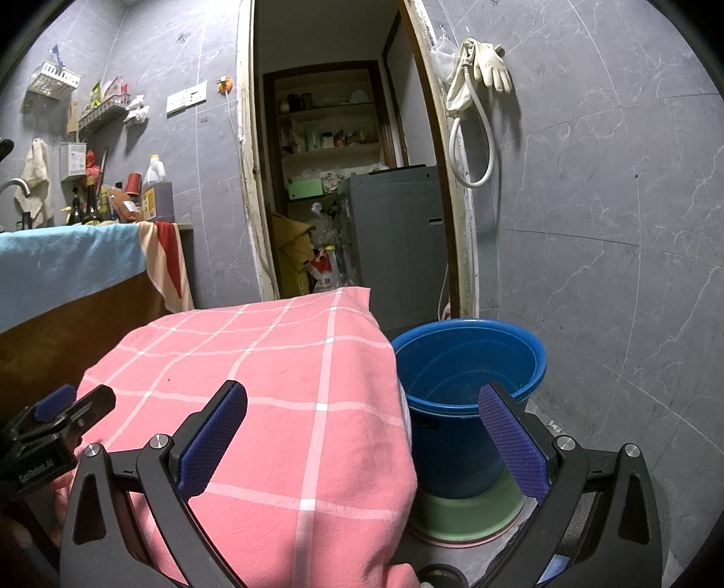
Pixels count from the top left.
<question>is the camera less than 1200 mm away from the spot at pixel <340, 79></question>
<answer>No.</answer>
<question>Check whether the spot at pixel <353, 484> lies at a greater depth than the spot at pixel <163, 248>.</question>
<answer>No.</answer>
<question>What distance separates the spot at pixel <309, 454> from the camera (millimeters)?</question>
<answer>181</answer>
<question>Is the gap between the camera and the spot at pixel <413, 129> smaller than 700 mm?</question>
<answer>No.</answer>
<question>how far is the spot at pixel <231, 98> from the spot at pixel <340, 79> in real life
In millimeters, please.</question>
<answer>1587</answer>
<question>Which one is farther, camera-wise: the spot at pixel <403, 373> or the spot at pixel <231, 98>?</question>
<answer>spot at pixel <231, 98></answer>
